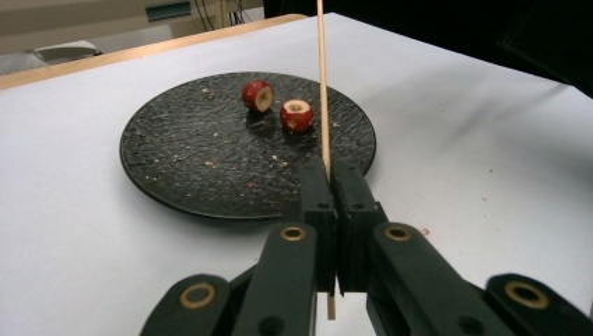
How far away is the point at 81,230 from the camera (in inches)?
7.80

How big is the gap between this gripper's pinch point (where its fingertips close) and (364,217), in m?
0.039

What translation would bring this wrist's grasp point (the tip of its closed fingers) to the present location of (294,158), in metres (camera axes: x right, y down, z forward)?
(-0.012, -0.015, 0.136)

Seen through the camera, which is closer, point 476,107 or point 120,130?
point 120,130

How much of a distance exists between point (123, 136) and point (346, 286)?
221mm

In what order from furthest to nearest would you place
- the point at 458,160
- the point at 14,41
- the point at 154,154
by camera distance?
the point at 14,41 > the point at 458,160 > the point at 154,154

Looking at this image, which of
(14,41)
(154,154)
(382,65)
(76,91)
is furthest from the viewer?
(14,41)

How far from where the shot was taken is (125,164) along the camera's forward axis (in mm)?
212

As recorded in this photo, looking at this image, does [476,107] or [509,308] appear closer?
[509,308]

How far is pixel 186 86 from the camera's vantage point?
30.6 cm

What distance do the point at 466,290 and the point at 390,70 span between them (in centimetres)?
41.1

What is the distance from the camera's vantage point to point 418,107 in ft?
1.143

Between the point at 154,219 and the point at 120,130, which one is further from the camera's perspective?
the point at 120,130

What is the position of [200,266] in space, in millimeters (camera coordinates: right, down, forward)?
(-58, 60, 184)

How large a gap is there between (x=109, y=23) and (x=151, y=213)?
4.720 ft

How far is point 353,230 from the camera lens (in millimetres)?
76

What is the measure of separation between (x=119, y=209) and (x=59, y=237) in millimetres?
37

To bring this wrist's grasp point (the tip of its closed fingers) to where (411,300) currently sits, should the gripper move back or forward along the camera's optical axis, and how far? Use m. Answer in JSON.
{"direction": "back", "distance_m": 0.061}

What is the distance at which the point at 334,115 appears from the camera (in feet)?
0.962

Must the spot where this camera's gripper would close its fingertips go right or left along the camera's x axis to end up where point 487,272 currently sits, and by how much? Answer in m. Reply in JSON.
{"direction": "right", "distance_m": 0.111}

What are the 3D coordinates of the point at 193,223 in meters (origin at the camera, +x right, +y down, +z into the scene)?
(-0.071, 0.038, 0.207)

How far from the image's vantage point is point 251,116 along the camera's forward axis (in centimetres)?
29.3

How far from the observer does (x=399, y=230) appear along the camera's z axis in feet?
0.235

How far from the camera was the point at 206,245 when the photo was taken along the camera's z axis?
195mm

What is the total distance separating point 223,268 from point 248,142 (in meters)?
0.115

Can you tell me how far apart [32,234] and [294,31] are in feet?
1.500

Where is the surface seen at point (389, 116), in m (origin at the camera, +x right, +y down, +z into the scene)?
(0.101, -0.056, 0.330)
